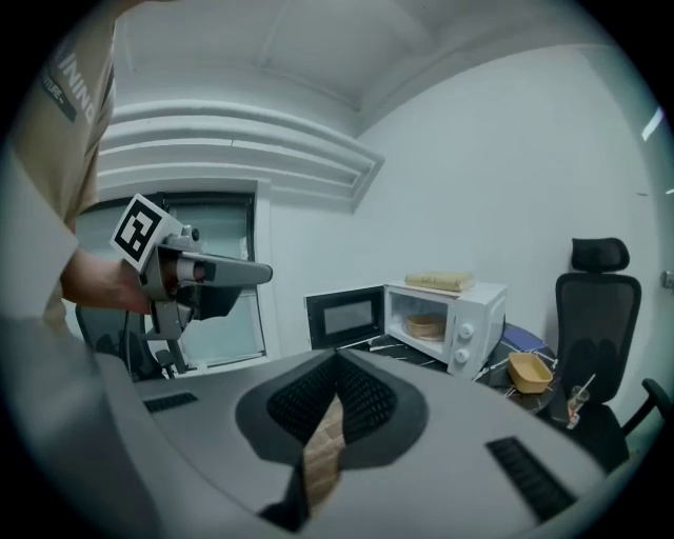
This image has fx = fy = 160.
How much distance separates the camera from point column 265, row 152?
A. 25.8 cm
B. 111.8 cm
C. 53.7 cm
B. 111.8 cm
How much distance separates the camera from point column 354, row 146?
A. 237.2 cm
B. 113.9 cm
B. 113.9 cm
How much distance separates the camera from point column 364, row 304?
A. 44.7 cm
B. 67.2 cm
B. 67.2 cm
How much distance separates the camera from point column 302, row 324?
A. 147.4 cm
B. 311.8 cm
A. 147.4 cm
